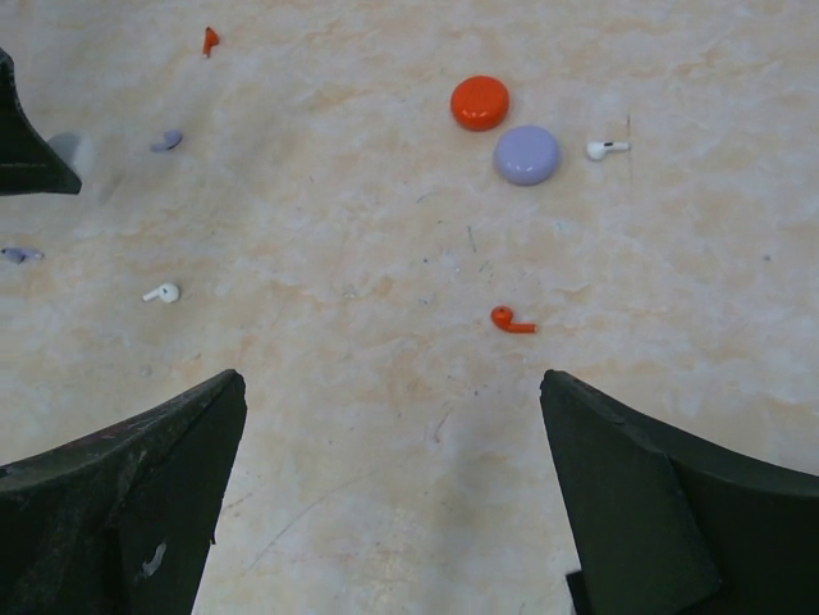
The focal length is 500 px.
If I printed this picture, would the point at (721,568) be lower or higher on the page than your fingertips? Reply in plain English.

In the picture, the point at (721,568) appears lower than the fingertips.

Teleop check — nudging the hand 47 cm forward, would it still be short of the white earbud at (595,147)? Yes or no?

no

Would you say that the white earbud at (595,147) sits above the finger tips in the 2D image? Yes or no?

Yes.

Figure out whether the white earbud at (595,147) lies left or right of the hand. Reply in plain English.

To bring the tool in line with the white earbud at (595,147), nudge it right.

